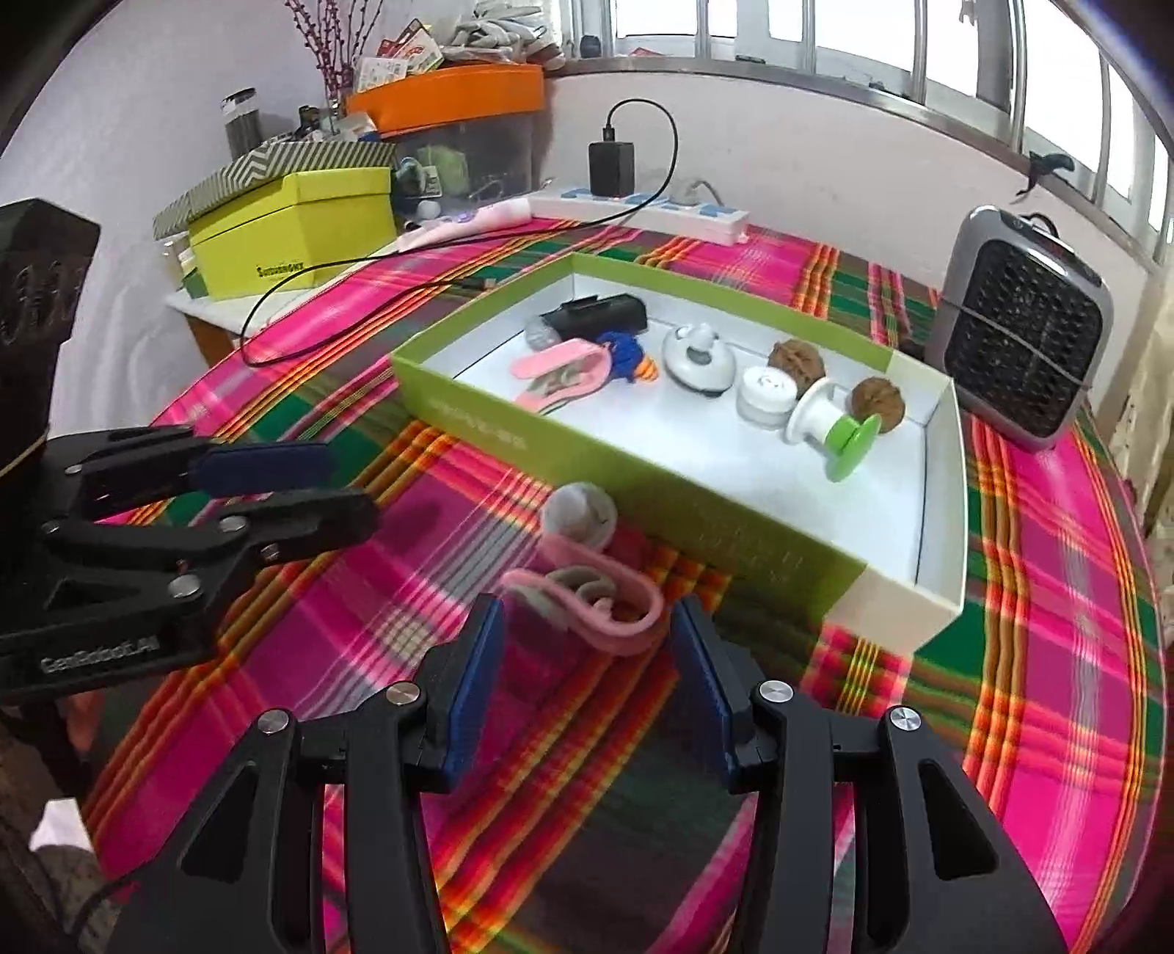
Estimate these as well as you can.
Euclidean distance the pink clip at (572, 369) to the yellow box at (303, 220) (centimeters): 35.4
the yellow box at (303, 220) z-depth (centimeters): 31.4
the pink clip at (572, 369) depth (centimeters): 20.0
true width of the pink clip at (572, 369) (centimeters): 2.5
